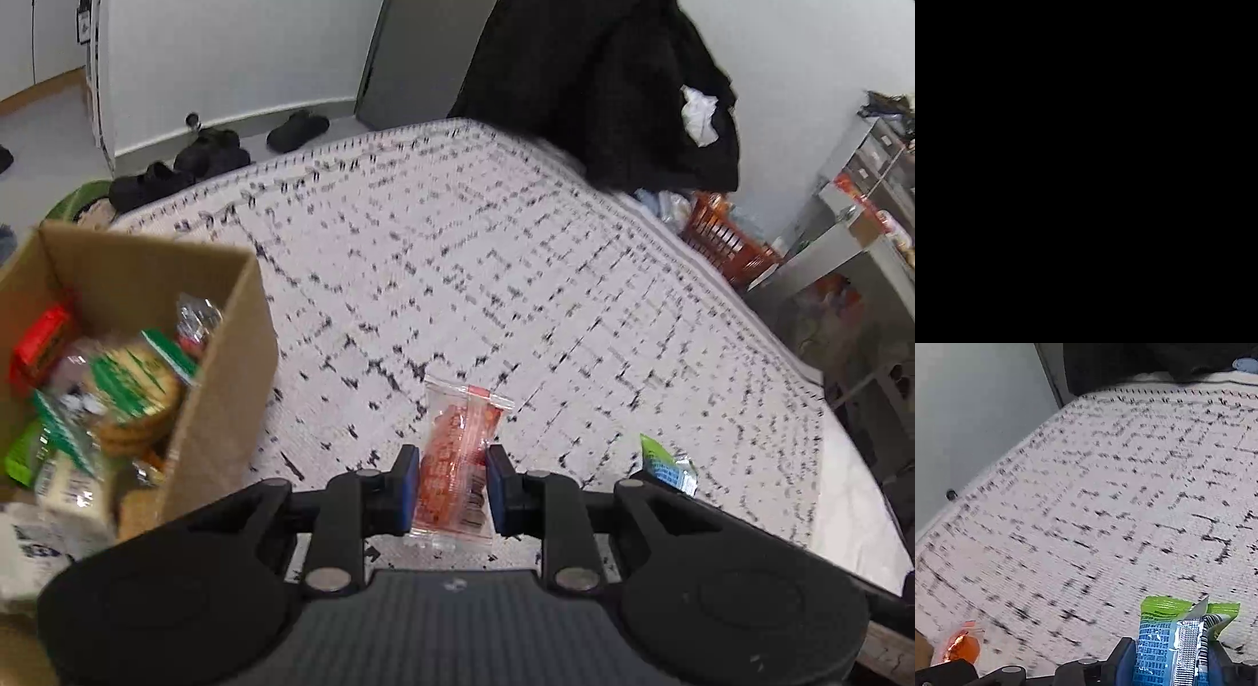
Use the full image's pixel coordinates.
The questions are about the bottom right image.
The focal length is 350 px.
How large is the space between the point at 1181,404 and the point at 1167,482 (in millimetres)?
158

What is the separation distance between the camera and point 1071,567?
29.2 centimetres

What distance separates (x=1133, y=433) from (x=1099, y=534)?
0.16 metres

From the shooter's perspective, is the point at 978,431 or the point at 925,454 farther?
the point at 978,431

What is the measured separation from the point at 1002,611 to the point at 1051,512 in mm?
116

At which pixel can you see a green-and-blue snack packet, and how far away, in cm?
[1178, 657], 11.4 cm

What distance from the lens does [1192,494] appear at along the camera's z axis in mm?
293

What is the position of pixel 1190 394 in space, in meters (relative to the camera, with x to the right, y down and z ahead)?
(0.130, -0.163, 0.436)

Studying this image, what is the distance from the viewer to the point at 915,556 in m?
0.41

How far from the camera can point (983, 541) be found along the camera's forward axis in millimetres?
377

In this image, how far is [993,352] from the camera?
1.34 m

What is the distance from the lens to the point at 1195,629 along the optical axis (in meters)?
0.12

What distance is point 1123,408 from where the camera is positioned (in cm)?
47.2

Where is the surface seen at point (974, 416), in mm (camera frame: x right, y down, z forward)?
(-477, -409, 1370)

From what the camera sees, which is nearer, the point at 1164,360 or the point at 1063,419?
the point at 1164,360

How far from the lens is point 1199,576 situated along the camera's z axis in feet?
0.75

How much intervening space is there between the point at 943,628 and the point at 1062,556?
0.14 meters
